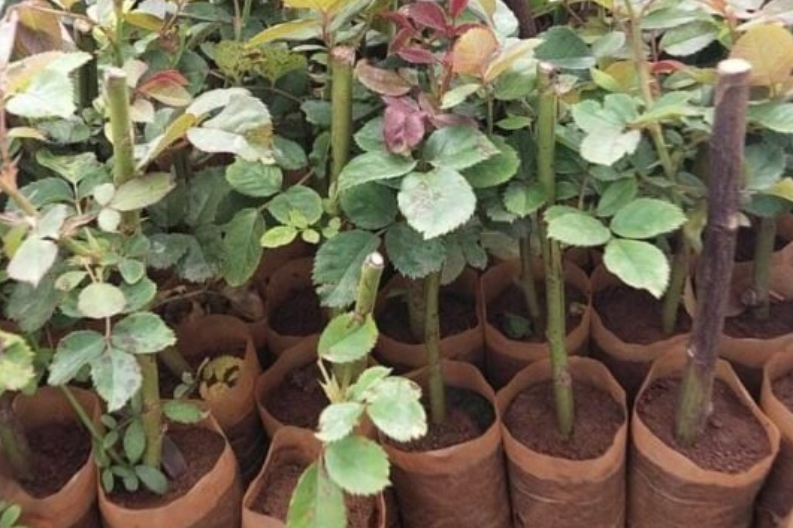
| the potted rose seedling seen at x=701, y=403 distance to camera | 84.1 centimetres |
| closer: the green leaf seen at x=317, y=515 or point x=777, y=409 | the green leaf seen at x=317, y=515 |
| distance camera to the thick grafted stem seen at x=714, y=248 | 74.6 centimetres |
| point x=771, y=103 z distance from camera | 69.9 centimetres |
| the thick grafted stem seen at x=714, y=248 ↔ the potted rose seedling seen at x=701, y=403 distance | 13.6 centimetres |
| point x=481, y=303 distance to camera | 95.6 centimetres |
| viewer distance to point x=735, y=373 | 90.1 centimetres |
